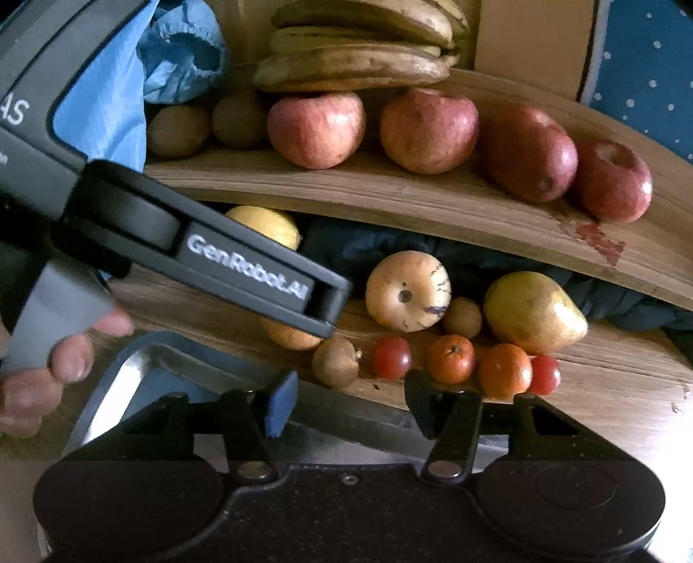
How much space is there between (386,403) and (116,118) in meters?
0.274

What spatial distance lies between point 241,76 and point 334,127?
12.3 centimetres

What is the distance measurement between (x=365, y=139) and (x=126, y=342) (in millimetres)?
239

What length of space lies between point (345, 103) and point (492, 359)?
0.175 metres

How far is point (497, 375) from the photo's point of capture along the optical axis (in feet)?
0.540

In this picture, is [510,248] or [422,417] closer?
[422,417]

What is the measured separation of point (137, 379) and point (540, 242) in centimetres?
26.5

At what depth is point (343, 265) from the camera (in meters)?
0.209

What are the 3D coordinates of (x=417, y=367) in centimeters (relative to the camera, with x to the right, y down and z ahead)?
(4.0, 4.1, 19.0)

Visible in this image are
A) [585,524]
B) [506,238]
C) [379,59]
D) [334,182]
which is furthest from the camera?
[334,182]

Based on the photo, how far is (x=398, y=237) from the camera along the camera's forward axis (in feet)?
0.647

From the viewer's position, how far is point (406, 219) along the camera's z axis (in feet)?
0.596

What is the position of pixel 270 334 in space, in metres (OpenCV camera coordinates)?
(-0.047, 0.020, 0.183)

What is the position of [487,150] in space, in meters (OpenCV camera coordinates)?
(0.090, -0.098, 0.184)

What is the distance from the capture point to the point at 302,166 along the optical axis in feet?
0.655

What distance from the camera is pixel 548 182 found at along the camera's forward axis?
164mm

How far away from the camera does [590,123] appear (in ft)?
0.566

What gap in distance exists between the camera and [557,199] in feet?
0.636

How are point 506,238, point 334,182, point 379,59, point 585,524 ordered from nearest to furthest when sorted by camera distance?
point 585,524 → point 379,59 → point 506,238 → point 334,182

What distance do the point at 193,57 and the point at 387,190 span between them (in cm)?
19.4

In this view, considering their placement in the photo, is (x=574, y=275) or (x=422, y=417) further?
(x=574, y=275)

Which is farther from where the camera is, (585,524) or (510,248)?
(510,248)

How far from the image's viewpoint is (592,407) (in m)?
0.164
